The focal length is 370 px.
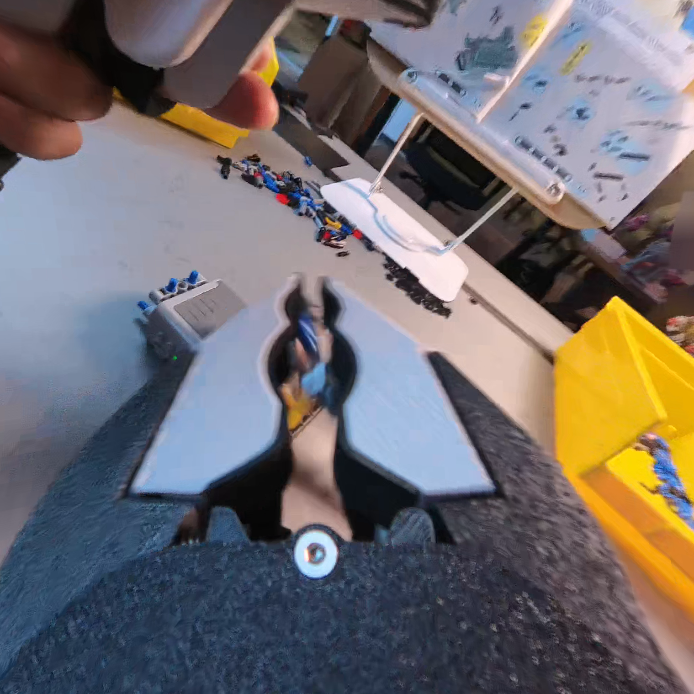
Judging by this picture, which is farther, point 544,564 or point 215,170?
point 215,170

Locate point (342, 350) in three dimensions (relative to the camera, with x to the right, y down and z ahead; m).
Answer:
(-0.002, 0.000, 0.102)

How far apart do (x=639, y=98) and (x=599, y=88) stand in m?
0.04

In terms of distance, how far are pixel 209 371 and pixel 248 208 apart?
312mm

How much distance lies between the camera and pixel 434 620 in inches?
1.96

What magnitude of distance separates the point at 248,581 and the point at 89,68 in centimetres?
14.0

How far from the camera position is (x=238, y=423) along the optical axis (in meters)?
0.08

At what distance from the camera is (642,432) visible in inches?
11.92

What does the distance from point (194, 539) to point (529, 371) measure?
48.6cm

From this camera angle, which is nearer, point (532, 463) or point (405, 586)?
point (405, 586)

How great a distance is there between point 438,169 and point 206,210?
1.96 meters

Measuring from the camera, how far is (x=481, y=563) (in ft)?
0.18

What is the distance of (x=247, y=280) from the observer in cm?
29.1

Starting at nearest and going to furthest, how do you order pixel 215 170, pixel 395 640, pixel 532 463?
1. pixel 395 640
2. pixel 532 463
3. pixel 215 170

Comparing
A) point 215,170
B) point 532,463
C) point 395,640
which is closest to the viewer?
point 395,640

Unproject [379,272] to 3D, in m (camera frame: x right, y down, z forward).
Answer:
(0.034, -0.089, 0.424)

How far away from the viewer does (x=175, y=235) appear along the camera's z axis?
0.28 m

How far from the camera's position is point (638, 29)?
35.4 centimetres

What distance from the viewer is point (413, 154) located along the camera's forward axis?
6.448ft

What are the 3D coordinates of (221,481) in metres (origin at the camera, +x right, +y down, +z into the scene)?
(-0.023, 0.024, 0.066)

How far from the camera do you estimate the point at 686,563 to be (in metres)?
0.32

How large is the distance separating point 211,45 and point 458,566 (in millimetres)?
144
